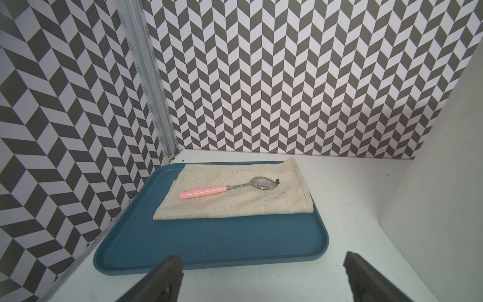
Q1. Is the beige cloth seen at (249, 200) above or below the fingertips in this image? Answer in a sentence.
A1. In the image, the beige cloth seen at (249, 200) is above the fingertips.

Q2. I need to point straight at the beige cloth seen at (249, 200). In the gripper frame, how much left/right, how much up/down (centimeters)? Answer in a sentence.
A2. Aligning the claw with the beige cloth seen at (249, 200) in the gripper's own frame takes 1.0 centimeters left and 10.4 centimeters down.

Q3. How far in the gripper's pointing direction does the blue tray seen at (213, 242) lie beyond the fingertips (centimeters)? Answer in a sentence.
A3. The axial distance from the jaws to the blue tray seen at (213, 242) is 10.6 centimeters.

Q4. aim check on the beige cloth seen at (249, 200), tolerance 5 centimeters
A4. no

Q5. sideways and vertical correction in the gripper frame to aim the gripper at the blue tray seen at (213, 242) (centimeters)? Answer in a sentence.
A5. The alignment correction needed for the blue tray seen at (213, 242) in the gripper's frame is 6.0 centimeters left and 12.2 centimeters down.

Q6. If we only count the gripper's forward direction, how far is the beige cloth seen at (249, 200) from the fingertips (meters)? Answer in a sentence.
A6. Moving straight along its axis, the tool tip reaches the level of the beige cloth seen at (249, 200) after 0.172 meters.

